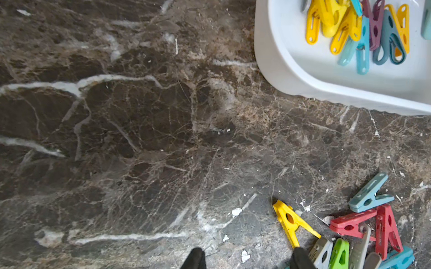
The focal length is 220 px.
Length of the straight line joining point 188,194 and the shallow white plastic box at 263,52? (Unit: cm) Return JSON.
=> {"estimate_cm": 12.5}
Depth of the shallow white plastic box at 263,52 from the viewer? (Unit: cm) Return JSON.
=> {"estimate_cm": 16.7}
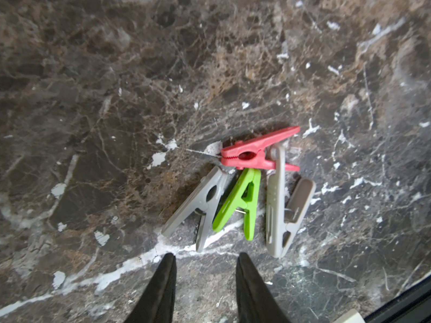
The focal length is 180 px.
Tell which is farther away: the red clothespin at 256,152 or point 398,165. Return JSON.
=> {"estimate": "point 398,165"}
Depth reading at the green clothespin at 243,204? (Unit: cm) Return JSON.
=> {"estimate_cm": 12.5}
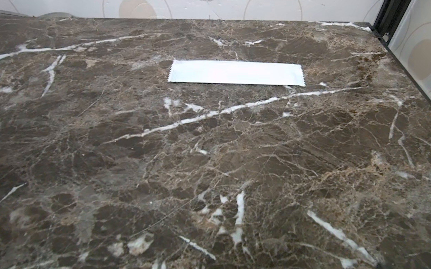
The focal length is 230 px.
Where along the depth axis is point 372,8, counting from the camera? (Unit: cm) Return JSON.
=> {"estimate_cm": 38.0}
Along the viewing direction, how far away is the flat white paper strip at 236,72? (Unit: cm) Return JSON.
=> {"estimate_cm": 28.5}
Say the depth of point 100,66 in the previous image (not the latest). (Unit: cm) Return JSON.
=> {"estimate_cm": 10.2}
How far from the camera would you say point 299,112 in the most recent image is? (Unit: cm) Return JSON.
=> {"estimate_cm": 23.7}
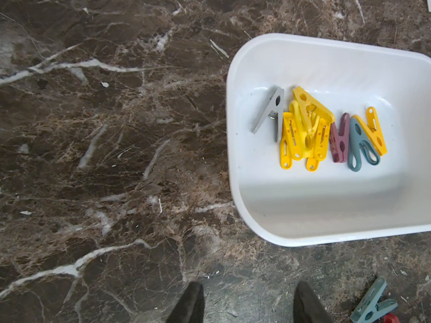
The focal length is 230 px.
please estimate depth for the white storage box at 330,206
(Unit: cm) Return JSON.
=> {"estimate_cm": 23.2}
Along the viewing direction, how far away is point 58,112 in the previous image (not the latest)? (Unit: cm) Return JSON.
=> {"estimate_cm": 25.9}
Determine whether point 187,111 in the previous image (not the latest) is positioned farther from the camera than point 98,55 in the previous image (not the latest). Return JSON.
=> {"estimate": false}
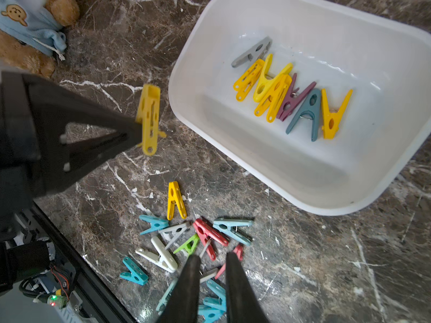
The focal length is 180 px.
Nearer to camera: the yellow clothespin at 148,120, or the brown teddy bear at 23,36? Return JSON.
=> {"estimate": "yellow clothespin"}
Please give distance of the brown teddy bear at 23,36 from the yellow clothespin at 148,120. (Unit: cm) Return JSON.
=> {"estimate_cm": 46.0}
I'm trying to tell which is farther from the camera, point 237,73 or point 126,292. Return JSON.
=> {"estimate": "point 126,292"}
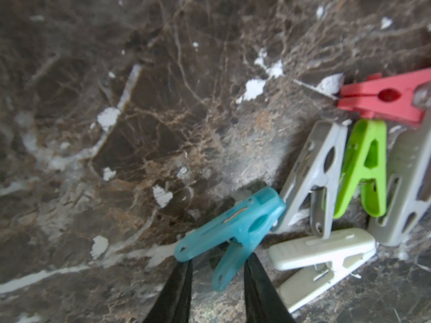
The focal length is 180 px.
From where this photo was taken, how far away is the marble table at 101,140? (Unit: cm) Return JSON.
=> {"estimate_cm": 7.8}
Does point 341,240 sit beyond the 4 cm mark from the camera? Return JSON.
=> {"estimate": true}
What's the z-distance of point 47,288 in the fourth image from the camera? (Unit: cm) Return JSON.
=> {"estimate_cm": 19.9}
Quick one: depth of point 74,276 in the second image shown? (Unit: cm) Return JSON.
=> {"estimate_cm": 11.7}
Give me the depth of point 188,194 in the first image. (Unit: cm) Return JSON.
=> {"estimate_cm": 18.9}
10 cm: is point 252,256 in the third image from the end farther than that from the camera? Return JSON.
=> {"estimate": true}
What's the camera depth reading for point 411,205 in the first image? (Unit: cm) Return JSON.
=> {"estimate_cm": 23.0}
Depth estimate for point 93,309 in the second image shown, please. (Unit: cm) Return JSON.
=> {"estimate_cm": 12.3}
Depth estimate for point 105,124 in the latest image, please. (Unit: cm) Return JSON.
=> {"estimate_cm": 7.6}
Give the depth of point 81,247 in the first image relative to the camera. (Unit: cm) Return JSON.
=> {"estimate_cm": 17.5}
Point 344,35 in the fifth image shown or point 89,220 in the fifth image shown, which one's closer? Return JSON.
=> {"estimate": "point 344,35 in the fifth image shown"}
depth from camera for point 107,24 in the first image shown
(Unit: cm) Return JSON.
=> {"estimate_cm": 18.3}
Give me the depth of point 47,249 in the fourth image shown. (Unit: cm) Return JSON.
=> {"estimate_cm": 20.4}
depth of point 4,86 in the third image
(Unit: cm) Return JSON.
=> {"estimate_cm": 28.7}
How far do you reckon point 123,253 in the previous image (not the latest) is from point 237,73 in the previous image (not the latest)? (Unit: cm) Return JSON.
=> {"estimate_cm": 34.5}
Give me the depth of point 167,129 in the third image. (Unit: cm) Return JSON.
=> {"estimate_cm": 23.5}
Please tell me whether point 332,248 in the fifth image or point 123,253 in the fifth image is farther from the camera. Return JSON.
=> {"estimate": "point 123,253 in the fifth image"}
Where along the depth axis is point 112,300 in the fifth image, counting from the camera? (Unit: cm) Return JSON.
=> {"estimate_cm": 32.7}
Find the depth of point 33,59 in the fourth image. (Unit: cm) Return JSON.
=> {"estimate_cm": 22.8}
